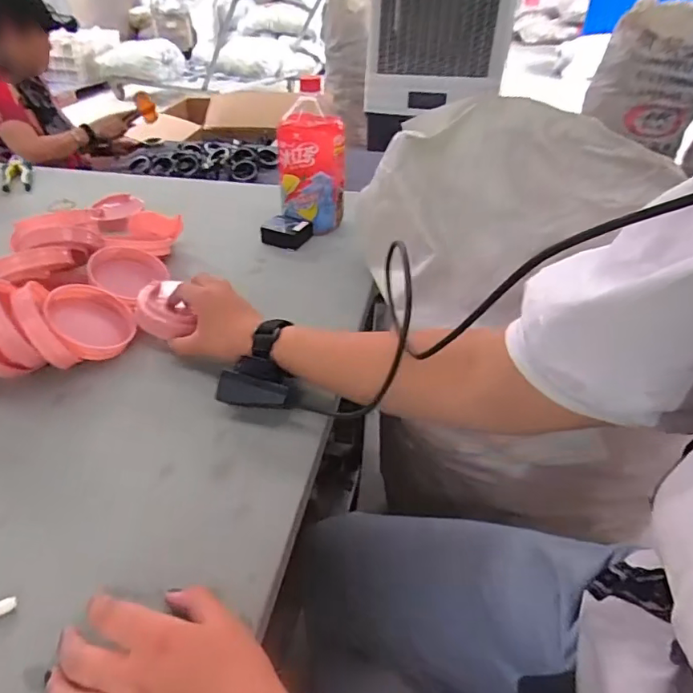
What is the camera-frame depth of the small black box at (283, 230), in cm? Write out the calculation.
Opposite edges: (261, 225), (310, 238)
Real size across the view: about 7.9 cm
Size in the image = sqrt((310 - 261)^2 + (238 - 225)^2) = 51 px
Focal length: about 510 px
Distance = focal length * real size / size in the image = 510 * 7.9 / 51 = 79.0 cm
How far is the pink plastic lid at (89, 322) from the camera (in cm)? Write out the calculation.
Opposite edges: (45, 320), (135, 320)
Real size across the view: about 10.1 cm
Size in the image = 135 - 45 = 90 px
Distance = focal length * real size / size in the image = 510 * 10.1 / 90 = 57.2 cm
